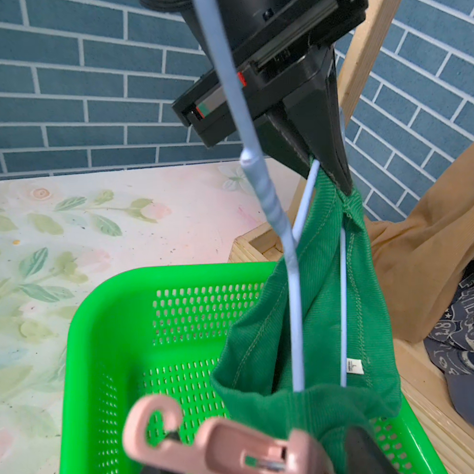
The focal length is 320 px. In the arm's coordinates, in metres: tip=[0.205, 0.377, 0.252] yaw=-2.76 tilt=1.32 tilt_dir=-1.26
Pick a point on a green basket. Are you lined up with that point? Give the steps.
Green basket: pixel (155, 318)
Going straight down, the gripper lands: below the image
Offset right in the image ~ -0.057 m
Offset up in the image ~ 0.164 m
Image right, in the arm's axes = (cos(yaw), sin(yaw)) = (cos(-2.76), sin(-2.76)) = (-0.928, -0.372)
Image up, in the arm's axes = (-sin(yaw), cos(yaw)) = (0.372, -0.928)
Move = offset right * image right + offset up * image up = -0.057 * (-0.928, -0.372) + 0.164 * (0.372, -0.928) = (0.114, -0.131) m
Goal = tip + move = (0.205, 0.377) + (0.114, -0.131) = (0.319, 0.246) m
Distance to move = sqrt(0.114**2 + (-0.131)**2) = 0.174 m
Lined up (within 0.02 m)? 0.174 >= 0.02, so no
